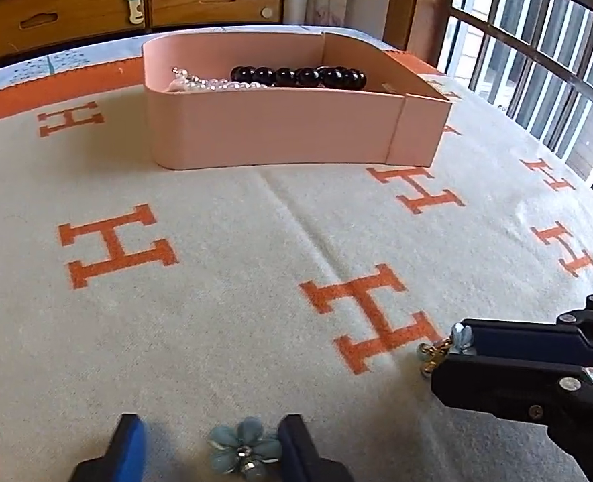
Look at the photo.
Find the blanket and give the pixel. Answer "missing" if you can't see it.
x=107, y=259
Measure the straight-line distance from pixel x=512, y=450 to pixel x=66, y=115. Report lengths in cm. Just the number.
33.2
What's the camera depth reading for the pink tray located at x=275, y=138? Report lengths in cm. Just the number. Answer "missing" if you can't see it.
22.4
